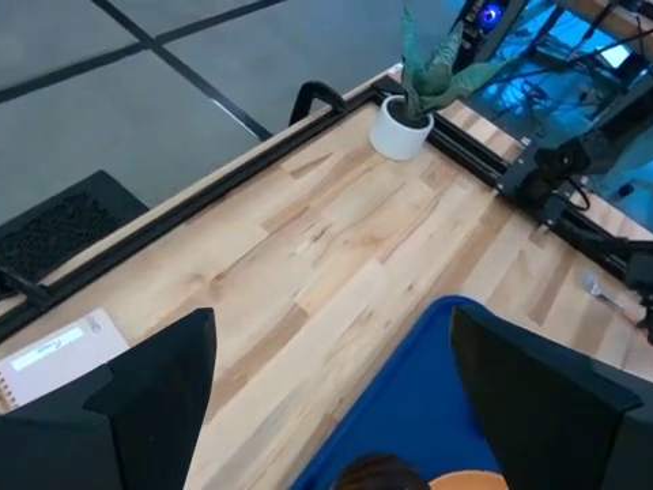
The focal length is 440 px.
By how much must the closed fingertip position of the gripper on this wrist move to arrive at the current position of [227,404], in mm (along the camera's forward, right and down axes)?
(392, -117, 165)

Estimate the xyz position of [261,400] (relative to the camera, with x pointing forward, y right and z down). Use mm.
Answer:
(517, -78, 185)

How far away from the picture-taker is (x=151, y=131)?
73.78 inches

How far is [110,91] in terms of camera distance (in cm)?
193.6

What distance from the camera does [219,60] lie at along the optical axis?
2.30 m

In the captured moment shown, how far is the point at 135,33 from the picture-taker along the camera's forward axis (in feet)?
7.32

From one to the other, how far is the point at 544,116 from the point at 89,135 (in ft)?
8.54

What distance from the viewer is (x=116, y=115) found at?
1.87 metres

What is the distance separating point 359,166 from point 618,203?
7.852ft

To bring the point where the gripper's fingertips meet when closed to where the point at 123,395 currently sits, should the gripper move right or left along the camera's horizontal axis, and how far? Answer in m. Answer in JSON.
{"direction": "left", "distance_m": 0.031}

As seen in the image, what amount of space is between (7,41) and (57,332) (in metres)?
2.14

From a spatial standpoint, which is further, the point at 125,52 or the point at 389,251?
the point at 125,52

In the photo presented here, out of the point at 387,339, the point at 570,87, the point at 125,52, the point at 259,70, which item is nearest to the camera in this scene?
the point at 387,339

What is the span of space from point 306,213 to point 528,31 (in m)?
2.80

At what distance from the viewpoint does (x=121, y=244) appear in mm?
564

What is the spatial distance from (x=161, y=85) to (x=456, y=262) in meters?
1.84

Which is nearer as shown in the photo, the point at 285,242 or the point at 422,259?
the point at 285,242

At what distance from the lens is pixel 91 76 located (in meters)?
1.96

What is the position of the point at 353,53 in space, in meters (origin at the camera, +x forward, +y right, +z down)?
(2.714, 0.156, -1.166)

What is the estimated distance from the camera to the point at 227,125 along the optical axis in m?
2.03

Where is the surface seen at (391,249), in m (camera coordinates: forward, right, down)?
(0.713, 0.101, 0.008)

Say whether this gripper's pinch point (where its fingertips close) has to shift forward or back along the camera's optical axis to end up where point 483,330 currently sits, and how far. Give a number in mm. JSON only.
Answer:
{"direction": "back", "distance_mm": 17}

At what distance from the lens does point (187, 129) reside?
6.375 ft

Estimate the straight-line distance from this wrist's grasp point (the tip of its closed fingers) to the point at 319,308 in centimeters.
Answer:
50.6

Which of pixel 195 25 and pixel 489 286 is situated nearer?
pixel 489 286

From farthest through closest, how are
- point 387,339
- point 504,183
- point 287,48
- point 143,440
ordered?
1. point 287,48
2. point 504,183
3. point 387,339
4. point 143,440

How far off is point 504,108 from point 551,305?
239.8 cm
